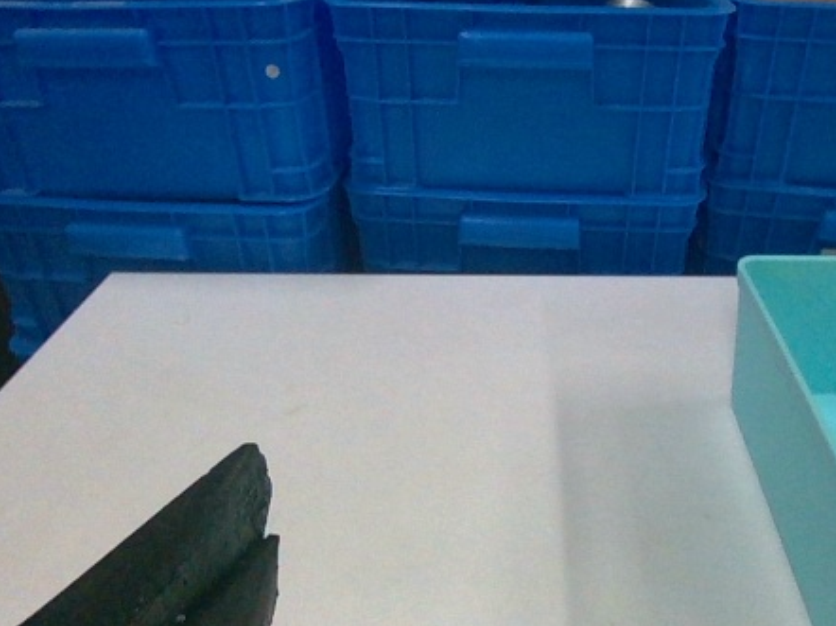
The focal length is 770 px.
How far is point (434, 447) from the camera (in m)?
0.459
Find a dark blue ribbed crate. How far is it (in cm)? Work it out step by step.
Position in the image: (413, 229)
Endpoints: (358, 227), (687, 240)
Span in the image = sqrt((687 - 358)^2 + (240 - 227)^2) = 329 px
Actual span: about 29.1 cm
Distance from the camera = focal length * actual span / span in the image = 770 * 29.1 / 329 = 68.1 cm
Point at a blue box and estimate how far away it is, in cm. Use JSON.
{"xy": [169, 69], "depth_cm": 56.8}
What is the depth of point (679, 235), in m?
0.670
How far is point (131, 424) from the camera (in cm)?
47.7
